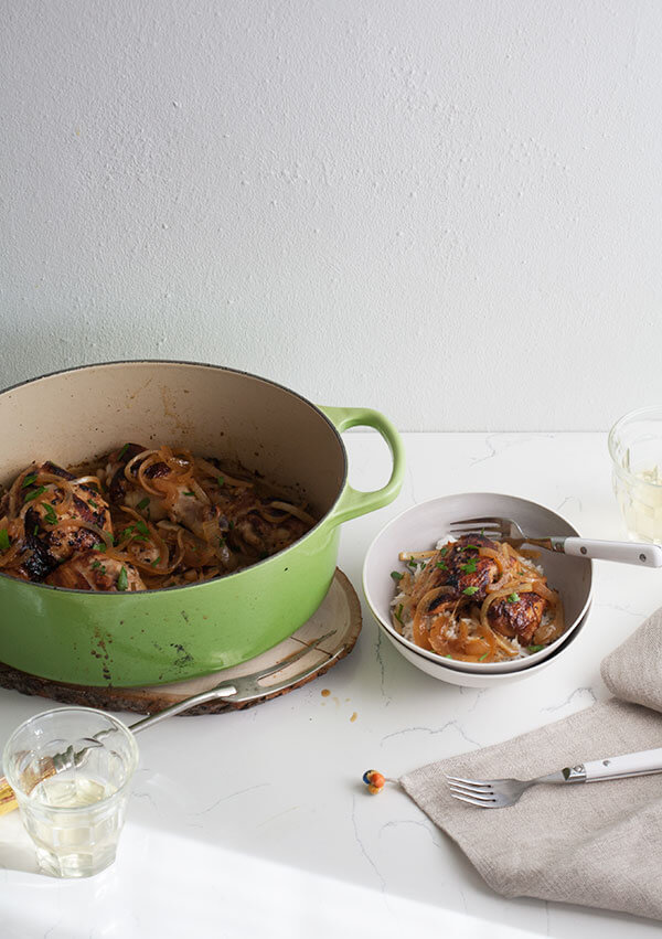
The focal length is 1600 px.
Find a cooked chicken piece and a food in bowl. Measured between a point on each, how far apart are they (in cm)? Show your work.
Cooked chicken piece: pixel (59, 515), depth ≈ 110.7 cm
Food in bowl: pixel (477, 601), depth ≈ 108.7 cm
Gap in the image plane ≈ 29.2 cm
Depth gap = 110.7 - 108.7 = 2.0 cm
Total distance = sqrt(gap in the image plane^2 + depth gap^2) = sqrt(29.2^2 + 2.0^2) = 29.3 cm
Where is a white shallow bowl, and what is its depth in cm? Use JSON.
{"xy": [436, 527], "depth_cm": 118.0}
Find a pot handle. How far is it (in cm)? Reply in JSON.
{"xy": [397, 452], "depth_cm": 111.0}
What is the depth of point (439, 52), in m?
1.148
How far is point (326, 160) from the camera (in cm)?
119.8
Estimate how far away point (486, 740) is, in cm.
105.9
